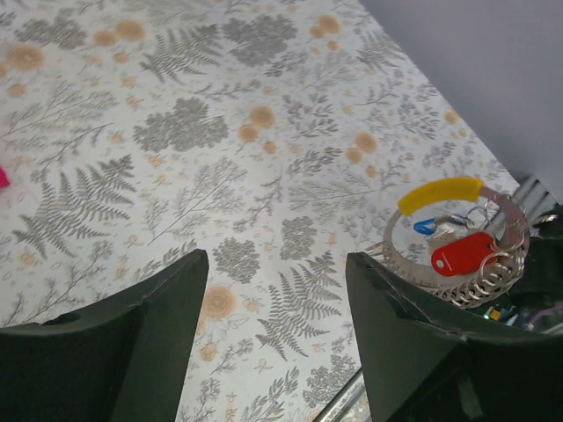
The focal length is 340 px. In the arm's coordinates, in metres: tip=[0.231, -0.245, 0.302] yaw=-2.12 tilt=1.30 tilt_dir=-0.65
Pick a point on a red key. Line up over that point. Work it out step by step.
Red key: pixel (458, 258)
Where the gripper would land: (198, 323)
Error right in the picture ≈ 0.136 m
Error up in the picture ≈ 0.020 m
Picture right, in the arm's axes = (cos(yaw), sin(yaw)) = (cos(-2.12), sin(-2.12)) = (-0.522, -0.853)
Picture up, in the arm's axes = (-sin(yaw), cos(yaw)) = (0.853, -0.522)
Move = error right × picture right + error up × picture up = 0.136 × (-0.522, -0.853) + 0.020 × (0.853, -0.522) = (-0.054, -0.126) m
Target = tip + move = (0.231, -0.245) + (-0.054, -0.126) = (0.177, -0.371) m
Distance to move = √((-0.054)² + (-0.126)²) = 0.137 m
Already lined up (within 0.02 m)? 0.137 ≥ 0.02, so no
